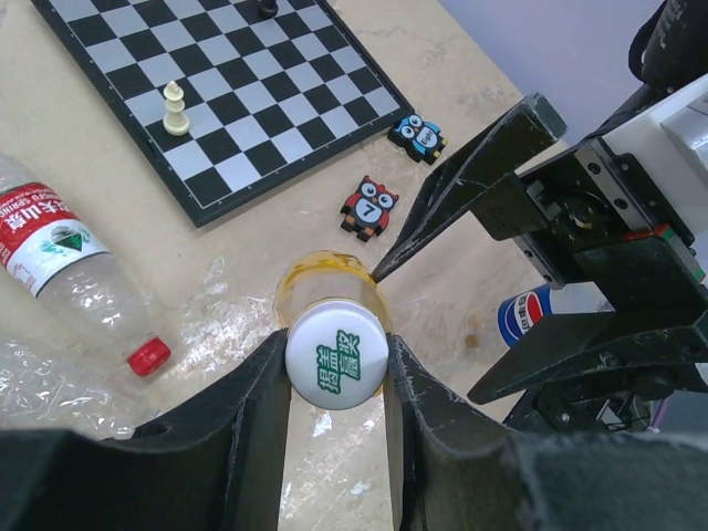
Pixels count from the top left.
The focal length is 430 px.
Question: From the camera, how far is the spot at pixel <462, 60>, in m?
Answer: 0.653m

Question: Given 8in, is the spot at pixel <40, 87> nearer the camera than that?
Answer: No

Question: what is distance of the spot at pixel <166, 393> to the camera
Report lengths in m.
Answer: 0.384m

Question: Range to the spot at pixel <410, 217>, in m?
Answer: 0.232m

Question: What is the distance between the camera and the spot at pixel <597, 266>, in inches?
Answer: 8.5in

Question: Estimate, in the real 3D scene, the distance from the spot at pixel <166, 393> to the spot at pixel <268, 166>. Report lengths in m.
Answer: 0.248m

